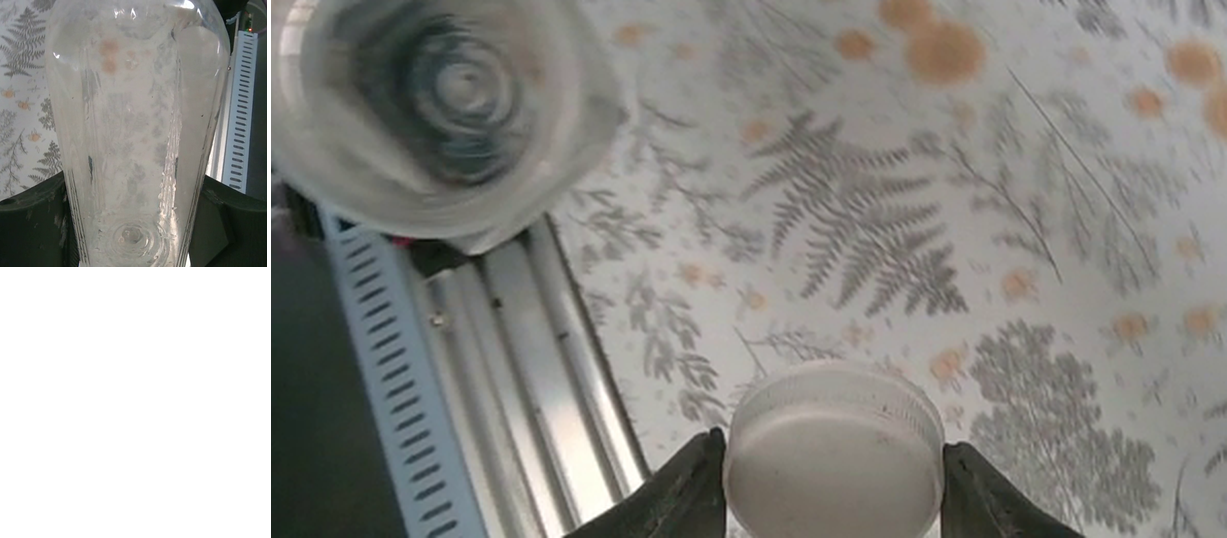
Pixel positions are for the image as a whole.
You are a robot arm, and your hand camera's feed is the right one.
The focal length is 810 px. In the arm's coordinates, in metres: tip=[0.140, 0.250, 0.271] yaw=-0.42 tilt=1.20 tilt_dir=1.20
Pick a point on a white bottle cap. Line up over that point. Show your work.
White bottle cap: at (836, 467)
Spot straight below the gripper: (836, 457)
Error right in the picture ≈ 0.002 m
Error up in the picture ≈ -0.004 m
Picture right, in the arm's axes = (cos(yaw), sin(yaw)) = (cos(-0.42), sin(-0.42)) = (0.913, -0.408)
Picture up, in the arm's axes = (-sin(yaw), cos(yaw)) = (0.408, 0.913)
Move = error right × picture right + error up × picture up = 0.002 × (0.913, -0.408) + (-0.004) × (0.408, 0.913) = (0.000, -0.004) m
New position = tip + move = (0.140, 0.250) + (0.000, -0.004) = (0.140, 0.246) m
Distance to move = √(0.000² + (-0.004)²) = 0.004 m
Lined up already (within 0.02 m)? 0.004 < 0.02, so yes
